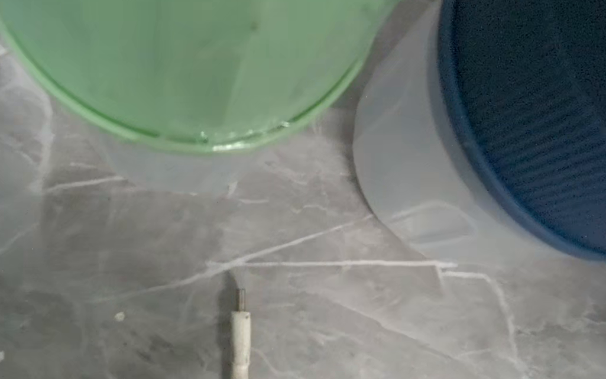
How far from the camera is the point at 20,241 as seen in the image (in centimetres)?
11.6

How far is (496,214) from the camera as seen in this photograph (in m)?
0.110

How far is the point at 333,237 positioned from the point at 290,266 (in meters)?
0.020

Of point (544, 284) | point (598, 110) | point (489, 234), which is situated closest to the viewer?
point (598, 110)

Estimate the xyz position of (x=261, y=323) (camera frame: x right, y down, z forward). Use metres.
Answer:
(-0.015, 0.045, 0.137)

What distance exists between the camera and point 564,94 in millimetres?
86

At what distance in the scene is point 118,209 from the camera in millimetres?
130

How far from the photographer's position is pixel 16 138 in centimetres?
12.4

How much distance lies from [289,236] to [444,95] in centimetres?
6.8

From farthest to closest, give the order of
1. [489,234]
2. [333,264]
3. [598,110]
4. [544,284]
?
[544,284], [333,264], [489,234], [598,110]

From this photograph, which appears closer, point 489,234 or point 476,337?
point 489,234

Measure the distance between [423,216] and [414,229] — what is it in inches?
0.42

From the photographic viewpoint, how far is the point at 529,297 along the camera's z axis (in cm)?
17.7

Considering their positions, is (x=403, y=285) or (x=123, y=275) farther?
(x=403, y=285)

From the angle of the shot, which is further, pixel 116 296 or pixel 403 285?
pixel 403 285

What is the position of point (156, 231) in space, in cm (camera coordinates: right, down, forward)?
(-5.2, 1.4, 13.2)

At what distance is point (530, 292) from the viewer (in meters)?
0.178

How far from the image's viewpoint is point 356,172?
157 millimetres

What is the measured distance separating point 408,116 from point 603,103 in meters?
0.047

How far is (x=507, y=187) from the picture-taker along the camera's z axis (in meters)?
0.103

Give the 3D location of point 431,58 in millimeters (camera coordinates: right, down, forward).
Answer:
(31, -30, 112)

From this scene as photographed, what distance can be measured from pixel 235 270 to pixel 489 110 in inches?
3.42

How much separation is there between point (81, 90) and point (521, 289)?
17.6 cm
